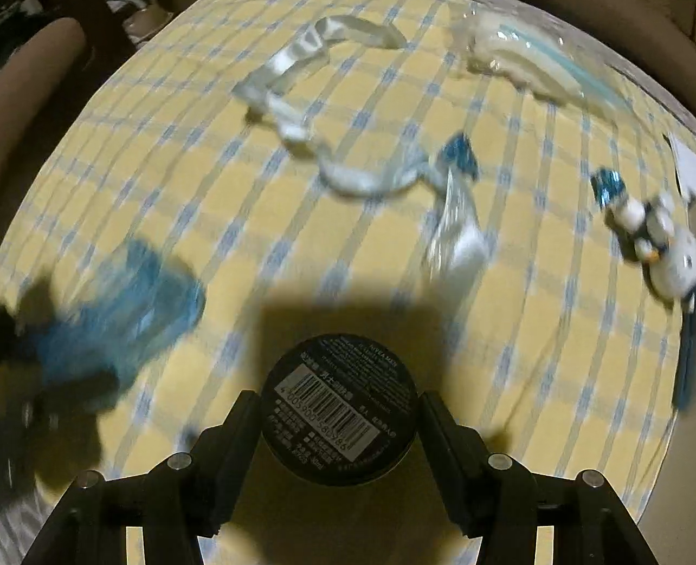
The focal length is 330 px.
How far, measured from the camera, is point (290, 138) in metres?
0.166

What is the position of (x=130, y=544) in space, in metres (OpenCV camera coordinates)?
(-0.113, 0.133, 0.104)

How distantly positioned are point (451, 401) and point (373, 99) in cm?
16.5

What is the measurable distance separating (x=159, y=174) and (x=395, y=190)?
5.28 inches

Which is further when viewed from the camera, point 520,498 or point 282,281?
point 282,281

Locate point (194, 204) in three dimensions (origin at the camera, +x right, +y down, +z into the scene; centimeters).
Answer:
(-7.9, -4.2, 15.7)

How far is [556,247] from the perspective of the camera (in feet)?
0.484

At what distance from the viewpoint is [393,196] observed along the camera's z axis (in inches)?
6.06

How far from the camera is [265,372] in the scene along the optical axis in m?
0.132

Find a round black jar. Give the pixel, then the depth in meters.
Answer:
(339,410), 0.097 meters

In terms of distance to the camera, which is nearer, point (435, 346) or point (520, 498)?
point (520, 498)

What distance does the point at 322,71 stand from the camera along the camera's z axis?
0.605 feet

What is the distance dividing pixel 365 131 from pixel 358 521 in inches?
7.37

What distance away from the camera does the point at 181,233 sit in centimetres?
15.3

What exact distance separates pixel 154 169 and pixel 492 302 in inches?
7.75

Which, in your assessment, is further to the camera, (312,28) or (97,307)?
(312,28)

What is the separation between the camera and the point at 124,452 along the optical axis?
120mm

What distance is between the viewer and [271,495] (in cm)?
11.6
